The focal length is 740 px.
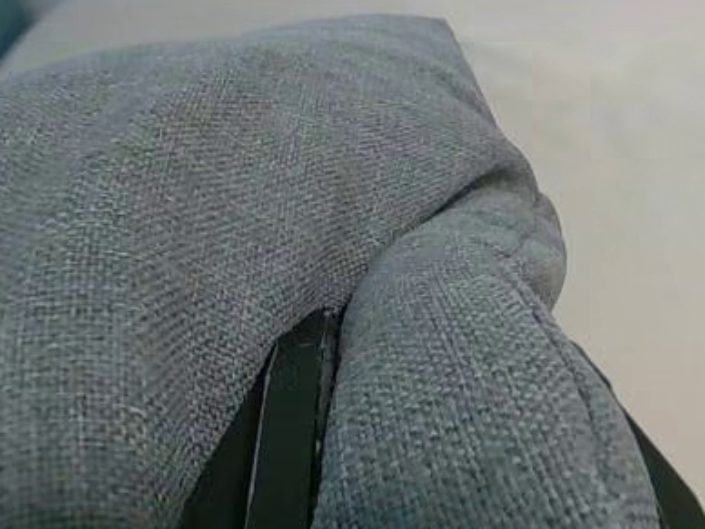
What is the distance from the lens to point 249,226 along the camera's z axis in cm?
10.2

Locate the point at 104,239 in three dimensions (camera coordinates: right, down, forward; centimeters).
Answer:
(-3.0, -0.3, 8.8)

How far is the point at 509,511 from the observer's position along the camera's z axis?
0.199 feet

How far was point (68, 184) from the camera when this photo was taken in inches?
3.81

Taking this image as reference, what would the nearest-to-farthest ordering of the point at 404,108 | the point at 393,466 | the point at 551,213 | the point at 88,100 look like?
1. the point at 393,466
2. the point at 88,100
3. the point at 404,108
4. the point at 551,213

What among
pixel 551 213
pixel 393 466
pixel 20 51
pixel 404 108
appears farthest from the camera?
pixel 20 51

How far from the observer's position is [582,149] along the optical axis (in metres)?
0.539

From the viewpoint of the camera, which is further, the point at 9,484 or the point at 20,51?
the point at 20,51

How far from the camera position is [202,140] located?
108 millimetres

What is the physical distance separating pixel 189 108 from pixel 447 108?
61 mm

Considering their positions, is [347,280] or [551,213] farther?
[551,213]

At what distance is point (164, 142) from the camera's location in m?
0.104

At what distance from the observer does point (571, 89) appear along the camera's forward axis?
599mm

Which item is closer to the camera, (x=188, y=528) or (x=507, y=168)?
(x=188, y=528)

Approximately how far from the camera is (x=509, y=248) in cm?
12.6

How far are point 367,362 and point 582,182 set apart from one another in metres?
0.465

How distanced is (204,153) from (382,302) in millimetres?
35

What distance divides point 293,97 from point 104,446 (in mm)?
74

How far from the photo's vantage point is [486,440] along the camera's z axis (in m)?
0.065

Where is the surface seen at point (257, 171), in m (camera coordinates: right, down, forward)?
(-0.014, -0.014, 0.110)

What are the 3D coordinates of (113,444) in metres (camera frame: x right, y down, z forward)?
(-0.023, 0.017, 0.072)

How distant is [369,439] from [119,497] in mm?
24
